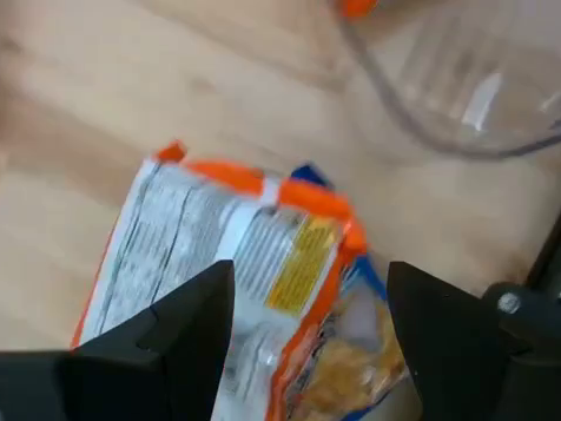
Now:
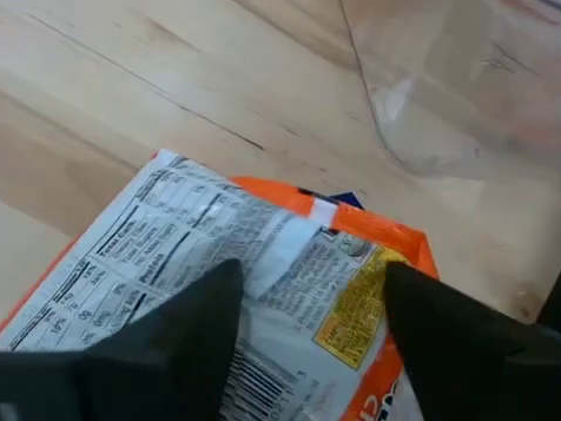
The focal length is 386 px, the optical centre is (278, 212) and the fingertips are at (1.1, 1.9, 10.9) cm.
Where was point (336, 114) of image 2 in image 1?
[325, 125]
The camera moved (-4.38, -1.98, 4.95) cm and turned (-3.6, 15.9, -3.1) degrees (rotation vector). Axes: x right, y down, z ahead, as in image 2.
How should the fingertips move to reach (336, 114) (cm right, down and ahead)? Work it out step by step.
Same point in image 1: (325, 125)
Lens distortion: small
Without the rotation = (325, 125) rotated by (3.6, -15.9, 3.1) degrees = (223, 98)
Shift in x = 223 - 336 = -113 px
Pixels from centre = 223 - 278 = -55 px
Depth = (focal length * move right - pixels from centre * move ahead) / shift = (386 * (-4.38) - (-55) * 4.95) / (-113) = (-1690.68 - (-272.25)) / (-113) = -1418.43 / (-113) = 12.6 cm
Right of the camera = (x - centre x) * depth / focal length = (336 - 278) * 12.6 / 386 = 1.9 cm
Down from the camera = (y - centre y) * depth / focal length = (114 - 212) * 12.6 / 386 = -3.2 cm
From the fingertips = (right, down, depth) - fingertips = (1.9, -3.2, 12.6) - (1.1, 1.9, 10.9) = (0.8, -5.1, 1.7) cm
Between the fingers? no
